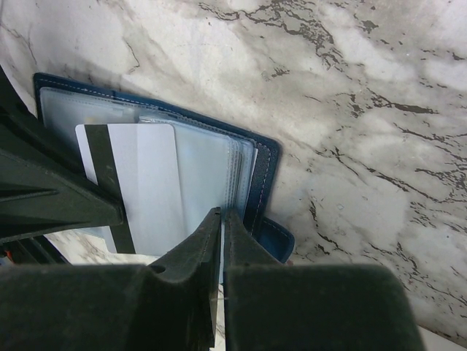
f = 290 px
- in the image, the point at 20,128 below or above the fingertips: above
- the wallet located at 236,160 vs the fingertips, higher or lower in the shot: higher
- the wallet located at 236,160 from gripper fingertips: 0.03 metres
